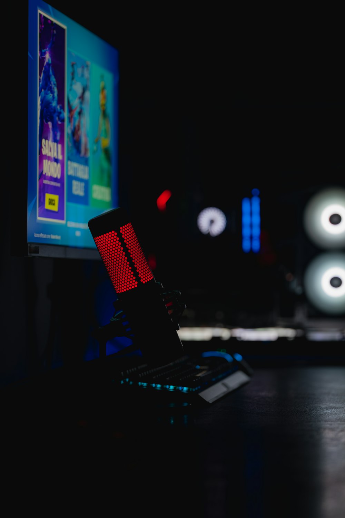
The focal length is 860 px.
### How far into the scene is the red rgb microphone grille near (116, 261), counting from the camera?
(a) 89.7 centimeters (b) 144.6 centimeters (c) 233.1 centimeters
a

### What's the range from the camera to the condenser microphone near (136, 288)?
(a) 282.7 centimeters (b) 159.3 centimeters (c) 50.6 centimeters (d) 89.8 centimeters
d

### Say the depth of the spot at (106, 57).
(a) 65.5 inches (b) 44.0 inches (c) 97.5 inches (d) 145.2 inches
b

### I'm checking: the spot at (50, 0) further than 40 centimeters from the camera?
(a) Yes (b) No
a

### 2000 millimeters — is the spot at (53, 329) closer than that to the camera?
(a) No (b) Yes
b

